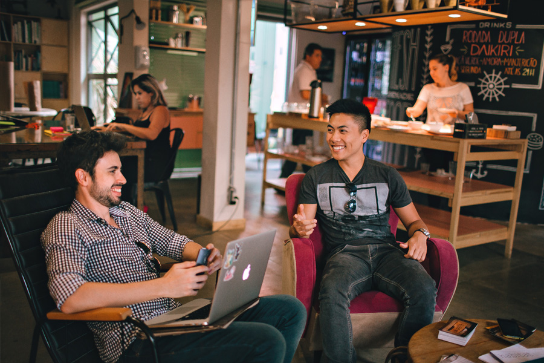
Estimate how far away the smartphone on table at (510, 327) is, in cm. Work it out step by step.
Edge pixels: (497, 319), (522, 338)
Real span across the view: about 11.8 cm
Span in pixels = sqrt((522 - 497)^2 + (338 - 319)^2) = 31 px
Focal length: about 470 px
Distance = focal length * real span / span in pixels = 470 * 11.8 / 31 = 178.9 cm
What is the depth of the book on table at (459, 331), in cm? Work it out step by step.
Edge pixels: (440, 328), (471, 337)
Real span across the view: about 11.6 cm
Span in pixels = sqrt((471 - 440)^2 + (337 - 328)^2) = 32 px
Distance = focal length * real span / span in pixels = 470 * 11.6 / 32 = 170.4 cm
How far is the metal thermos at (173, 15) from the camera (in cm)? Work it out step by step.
Edge pixels: (174, 4), (174, 23)
Real span across the view: about 26.1 cm
Span in pixels = 23 - 4 = 19 px
Distance = focal length * real span / span in pixels = 470 * 26.1 / 19 = 645.6 cm
